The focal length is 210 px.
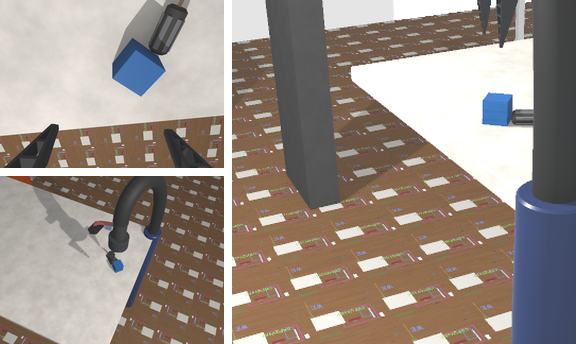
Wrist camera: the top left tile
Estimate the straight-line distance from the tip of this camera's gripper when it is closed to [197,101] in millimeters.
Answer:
171

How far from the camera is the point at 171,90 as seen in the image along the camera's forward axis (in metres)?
0.261

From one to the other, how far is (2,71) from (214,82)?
0.259 meters

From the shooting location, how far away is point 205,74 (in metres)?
0.249

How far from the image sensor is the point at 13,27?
22.0 cm

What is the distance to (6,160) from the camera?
5.555 ft

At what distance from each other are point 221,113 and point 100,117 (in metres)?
0.162

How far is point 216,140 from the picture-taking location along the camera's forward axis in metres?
1.558

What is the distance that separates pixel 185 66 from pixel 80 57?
0.402 ft

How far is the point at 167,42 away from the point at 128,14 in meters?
0.050

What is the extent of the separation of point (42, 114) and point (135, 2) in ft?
0.611

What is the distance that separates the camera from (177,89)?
10.23 inches

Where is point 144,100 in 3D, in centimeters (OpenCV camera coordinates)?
(4.3, 2.2, 26.8)

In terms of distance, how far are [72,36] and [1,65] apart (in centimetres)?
9.8

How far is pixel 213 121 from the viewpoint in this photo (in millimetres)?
1469

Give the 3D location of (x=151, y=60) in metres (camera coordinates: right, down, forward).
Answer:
(0.038, -0.022, 0.200)

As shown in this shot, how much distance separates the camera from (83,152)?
1.637 meters

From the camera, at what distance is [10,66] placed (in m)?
0.244

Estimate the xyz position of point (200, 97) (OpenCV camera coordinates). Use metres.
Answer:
(0.112, 0.017, 0.266)
